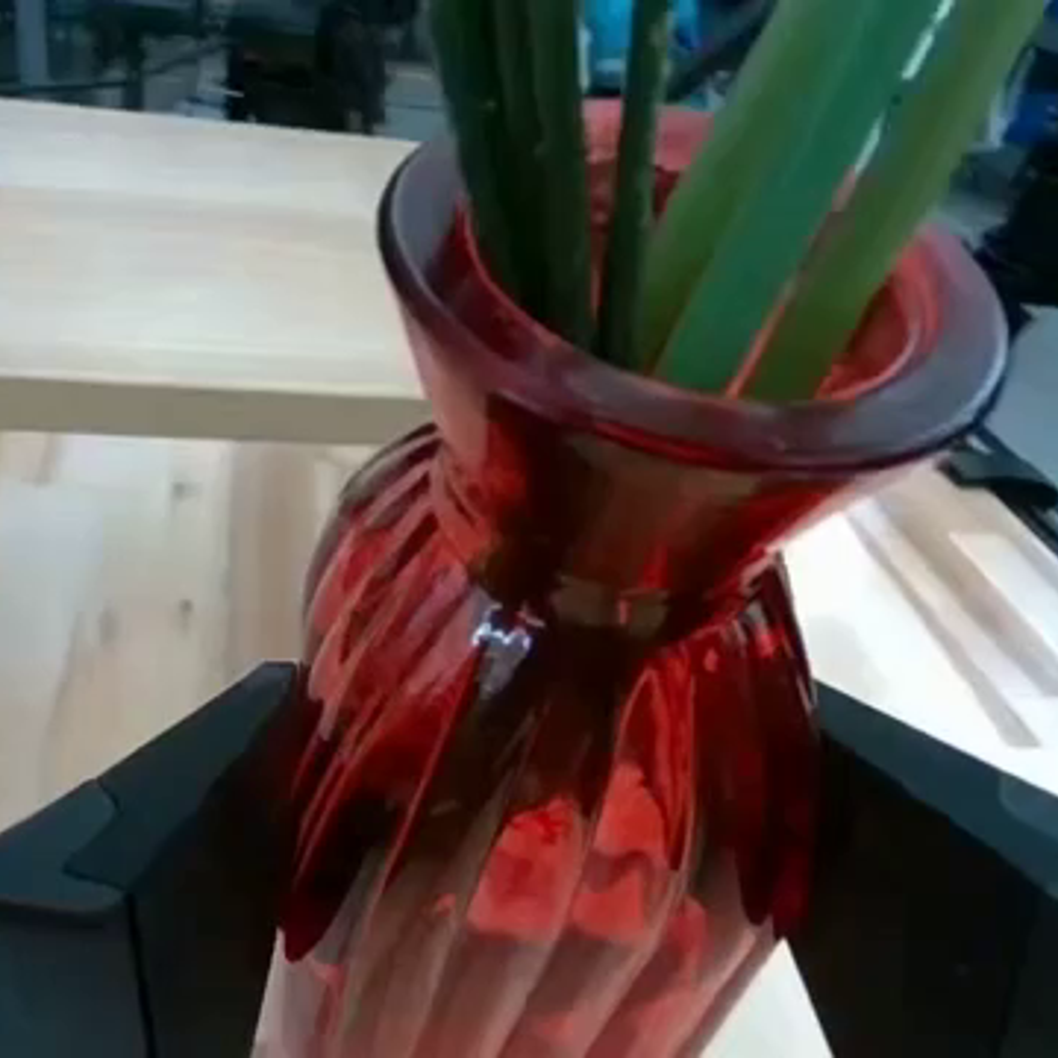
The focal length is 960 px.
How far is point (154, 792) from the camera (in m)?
0.072
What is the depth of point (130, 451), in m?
0.427
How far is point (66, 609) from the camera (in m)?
0.338
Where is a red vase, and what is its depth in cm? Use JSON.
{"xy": [559, 774], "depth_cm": 7.6}
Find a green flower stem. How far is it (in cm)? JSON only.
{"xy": [938, 119], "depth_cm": 6.0}
